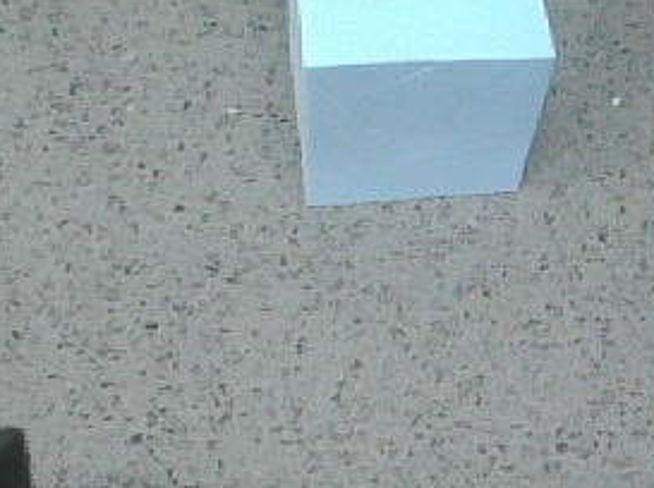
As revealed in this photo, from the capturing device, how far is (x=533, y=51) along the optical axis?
0.899 ft

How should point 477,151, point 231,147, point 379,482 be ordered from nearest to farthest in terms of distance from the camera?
point 379,482, point 477,151, point 231,147

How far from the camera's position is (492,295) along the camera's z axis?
1.016 feet

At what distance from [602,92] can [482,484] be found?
0.128 m

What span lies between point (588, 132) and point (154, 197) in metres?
0.124

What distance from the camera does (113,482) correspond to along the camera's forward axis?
11.21 inches

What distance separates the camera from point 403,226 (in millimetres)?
321

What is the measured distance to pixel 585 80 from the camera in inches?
13.62

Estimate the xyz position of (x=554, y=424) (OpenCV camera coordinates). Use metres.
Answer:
(0.057, 0.045, 0.291)

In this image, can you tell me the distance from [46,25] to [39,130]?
1.47 inches

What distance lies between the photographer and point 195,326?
0.305 meters

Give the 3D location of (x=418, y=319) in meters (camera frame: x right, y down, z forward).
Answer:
(0.024, 0.020, 0.306)

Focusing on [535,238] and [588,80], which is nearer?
[535,238]

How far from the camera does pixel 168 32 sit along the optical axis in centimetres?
35.3

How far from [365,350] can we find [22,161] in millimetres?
108

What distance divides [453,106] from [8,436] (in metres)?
0.204

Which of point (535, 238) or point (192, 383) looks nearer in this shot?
point (192, 383)

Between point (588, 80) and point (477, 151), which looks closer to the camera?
point (477, 151)

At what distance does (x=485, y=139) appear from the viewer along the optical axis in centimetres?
30.2

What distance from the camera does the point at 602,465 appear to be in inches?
11.25

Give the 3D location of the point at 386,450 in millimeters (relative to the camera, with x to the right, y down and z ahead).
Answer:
(15, 51, 288)

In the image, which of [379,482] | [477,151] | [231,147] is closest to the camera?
[379,482]

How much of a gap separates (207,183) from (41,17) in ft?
0.248
